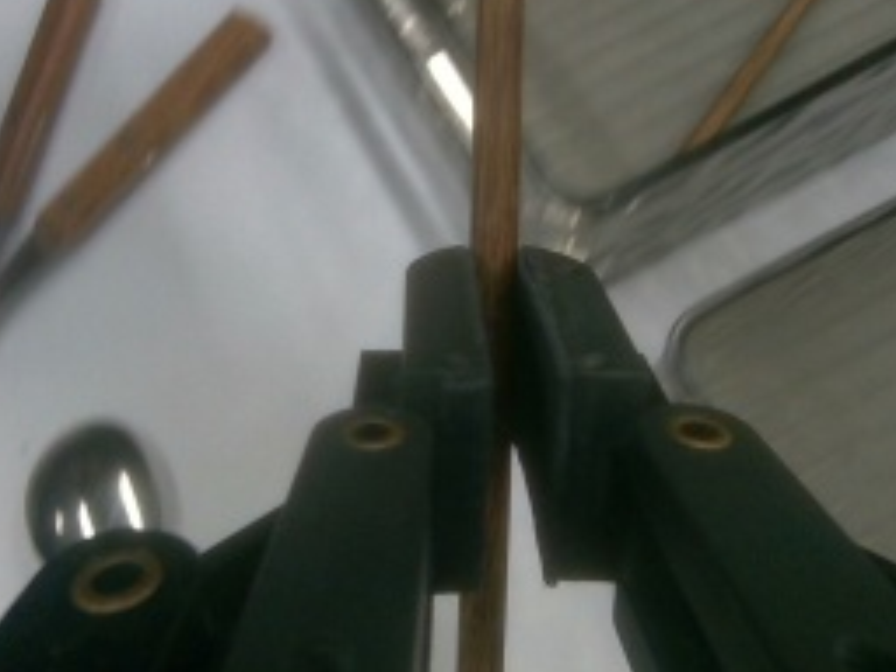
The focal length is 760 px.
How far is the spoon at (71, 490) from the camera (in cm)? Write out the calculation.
True size ≈ 3.6 cm
Endpoints: (25, 504), (150, 468)
Apparent size = sqrt((150 - 25)^2 + (504 - 468)^2) = 130 px
Distance from the camera = focal length * true size / apparent size = 760 * 3.6 / 130 = 21.0 cm
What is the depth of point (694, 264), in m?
0.225
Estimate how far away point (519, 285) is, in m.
0.089
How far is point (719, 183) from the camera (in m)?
0.182
